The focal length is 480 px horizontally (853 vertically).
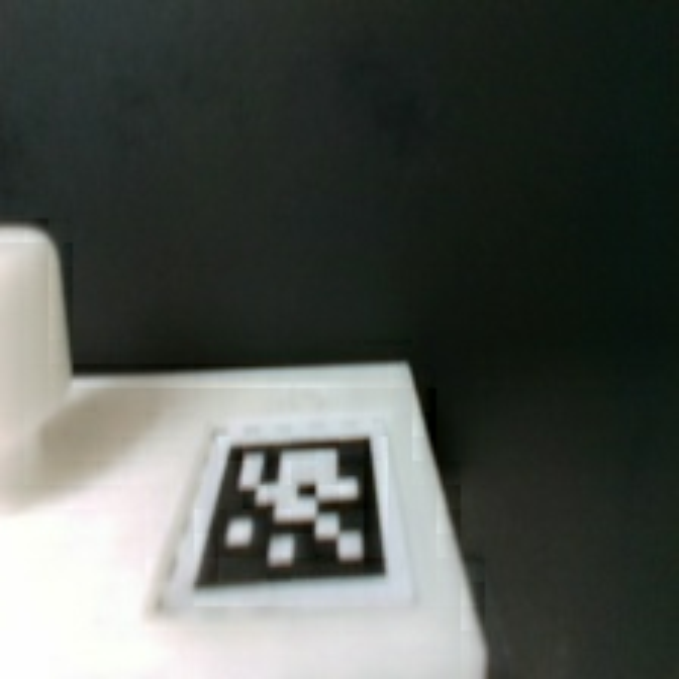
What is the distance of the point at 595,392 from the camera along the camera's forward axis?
89 mm

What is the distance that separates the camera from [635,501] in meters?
0.09

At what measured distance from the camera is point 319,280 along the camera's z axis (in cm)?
8.6

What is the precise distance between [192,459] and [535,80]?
6.5cm

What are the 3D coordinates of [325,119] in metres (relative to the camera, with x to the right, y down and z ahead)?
(-0.003, -0.021, 0.081)

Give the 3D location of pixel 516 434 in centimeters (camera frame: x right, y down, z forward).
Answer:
(3.2, 1.1, 9.0)

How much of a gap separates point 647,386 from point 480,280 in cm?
3.4

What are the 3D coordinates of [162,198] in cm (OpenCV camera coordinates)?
(-3.2, -1.3, 8.3)

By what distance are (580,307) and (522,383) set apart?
13 mm

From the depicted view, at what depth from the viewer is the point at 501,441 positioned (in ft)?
0.30

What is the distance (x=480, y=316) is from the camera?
0.285 feet

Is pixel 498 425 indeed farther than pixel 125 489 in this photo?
Yes

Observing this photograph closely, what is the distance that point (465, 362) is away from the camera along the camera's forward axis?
8.8 cm

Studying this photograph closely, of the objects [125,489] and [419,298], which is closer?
[125,489]

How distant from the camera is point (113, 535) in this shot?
5.9 centimetres

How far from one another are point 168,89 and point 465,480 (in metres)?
0.07

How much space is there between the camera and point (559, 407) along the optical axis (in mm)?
90

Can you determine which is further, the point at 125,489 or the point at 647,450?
the point at 647,450

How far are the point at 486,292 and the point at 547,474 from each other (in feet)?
0.08

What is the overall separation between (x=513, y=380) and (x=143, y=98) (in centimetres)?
7.1

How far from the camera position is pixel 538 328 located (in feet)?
0.29
